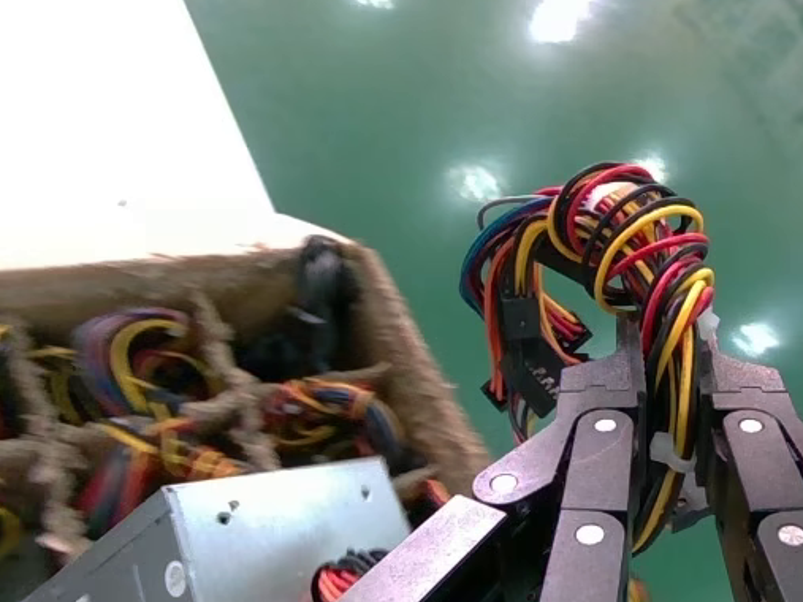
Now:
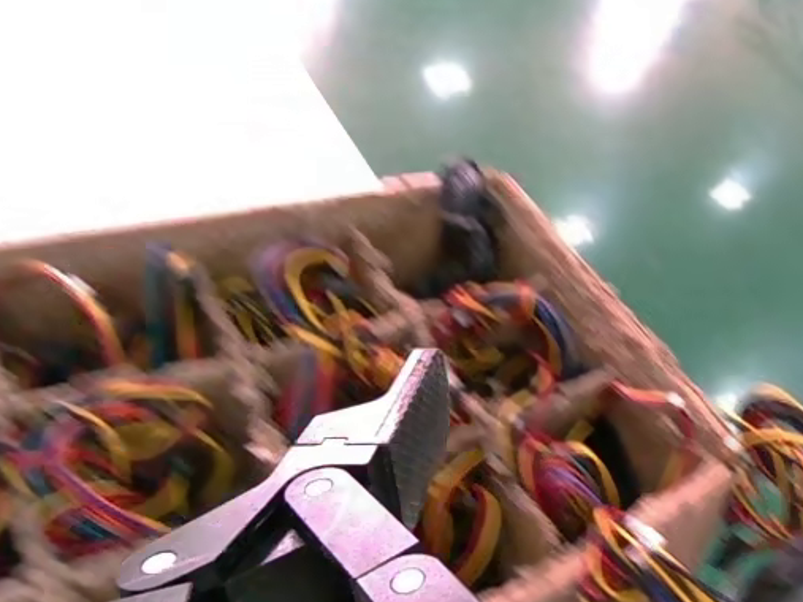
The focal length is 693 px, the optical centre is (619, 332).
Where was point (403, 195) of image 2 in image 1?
[256, 259]
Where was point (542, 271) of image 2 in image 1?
[386, 359]
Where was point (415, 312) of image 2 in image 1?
[248, 395]
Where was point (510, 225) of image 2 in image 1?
[363, 304]
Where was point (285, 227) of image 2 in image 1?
[120, 286]
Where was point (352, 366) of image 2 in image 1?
[166, 464]
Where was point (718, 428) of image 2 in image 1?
hidden
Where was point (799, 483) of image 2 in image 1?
hidden
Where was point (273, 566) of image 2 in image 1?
on the gripper
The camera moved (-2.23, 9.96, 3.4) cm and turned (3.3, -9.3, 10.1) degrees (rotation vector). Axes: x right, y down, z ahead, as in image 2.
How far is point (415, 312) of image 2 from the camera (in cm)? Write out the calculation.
Same point in image 1: (248, 395)
Lens distortion: small
Corrected for the turn = (248, 395) rotated by (-3.3, 9.3, -10.1) degrees = (398, 481)
Shift in y = 481 - 312 = 169 px
Pixels from centre = 481 - 332 = 149 px
Depth = (focal length * move down - pixels from centre * move ahead) / shift = (693 * 9.96 - 149 * 3.4) / 169 = (6902.28 - 506.6) / 169 = 6395.68 / 169 = 37.8 cm
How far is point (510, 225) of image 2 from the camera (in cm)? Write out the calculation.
Same point in image 1: (363, 304)
Lens distortion: small
Corrected for the turn = (363, 304) rotated by (-3.3, 9.3, -10.1) degrees = (486, 378)
Shift in y = 378 - 225 = 153 px
Pixels from centre = 378 - 332 = 46 px
Depth = (focal length * move down - pixels from centre * move ahead) / shift = (693 * 9.96 - 46 * 3.4) / 153 = (6902.28 - 156.4) / 153 = 6745.88 / 153 = 44.1 cm
